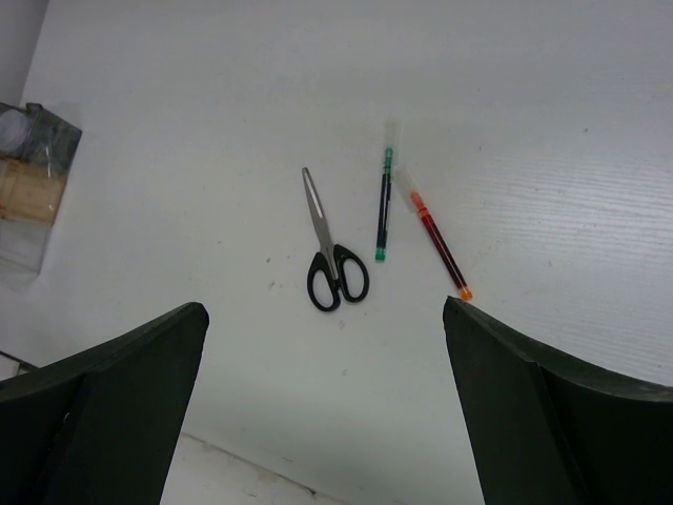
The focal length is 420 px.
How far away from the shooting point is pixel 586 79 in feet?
1.171

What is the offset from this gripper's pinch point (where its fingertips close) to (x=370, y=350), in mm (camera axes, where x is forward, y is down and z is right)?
(242, 70, 35)

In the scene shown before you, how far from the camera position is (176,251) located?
1.629 ft

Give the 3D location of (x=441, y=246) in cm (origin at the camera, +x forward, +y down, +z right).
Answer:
(37.7, -0.8, 9.3)

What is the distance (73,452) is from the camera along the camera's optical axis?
7.5 centimetres

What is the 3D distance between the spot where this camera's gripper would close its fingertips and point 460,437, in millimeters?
266

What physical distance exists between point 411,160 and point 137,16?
478 millimetres

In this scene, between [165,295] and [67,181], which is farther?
[67,181]

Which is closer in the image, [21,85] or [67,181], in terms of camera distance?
[67,181]

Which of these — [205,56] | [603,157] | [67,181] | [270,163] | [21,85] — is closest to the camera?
[603,157]

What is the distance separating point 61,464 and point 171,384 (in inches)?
1.81

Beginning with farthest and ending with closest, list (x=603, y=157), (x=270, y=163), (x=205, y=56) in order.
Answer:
(x=205, y=56), (x=270, y=163), (x=603, y=157)

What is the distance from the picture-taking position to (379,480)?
0.370m

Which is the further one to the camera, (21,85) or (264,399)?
(21,85)

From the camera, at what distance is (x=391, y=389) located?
1.240ft

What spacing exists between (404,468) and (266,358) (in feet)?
0.554

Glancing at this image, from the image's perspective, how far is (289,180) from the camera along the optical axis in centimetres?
45.2

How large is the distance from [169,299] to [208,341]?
7.6 centimetres

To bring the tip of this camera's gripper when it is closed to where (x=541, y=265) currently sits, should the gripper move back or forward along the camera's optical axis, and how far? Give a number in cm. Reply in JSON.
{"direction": "forward", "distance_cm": 19.9}

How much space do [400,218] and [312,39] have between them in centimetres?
23.9

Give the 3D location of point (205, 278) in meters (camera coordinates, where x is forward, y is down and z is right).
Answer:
(0.474, 0.026, -0.152)

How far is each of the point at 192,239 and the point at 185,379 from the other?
0.386 meters

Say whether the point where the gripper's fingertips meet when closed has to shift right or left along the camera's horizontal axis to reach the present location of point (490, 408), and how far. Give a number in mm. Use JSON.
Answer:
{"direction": "right", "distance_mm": 44}

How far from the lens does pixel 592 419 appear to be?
0.204 ft

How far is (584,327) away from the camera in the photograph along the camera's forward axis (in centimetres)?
32.9

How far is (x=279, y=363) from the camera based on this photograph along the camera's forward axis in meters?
0.424

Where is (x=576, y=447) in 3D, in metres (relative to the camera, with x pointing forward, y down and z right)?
(0.067, 0.031, 0.039)
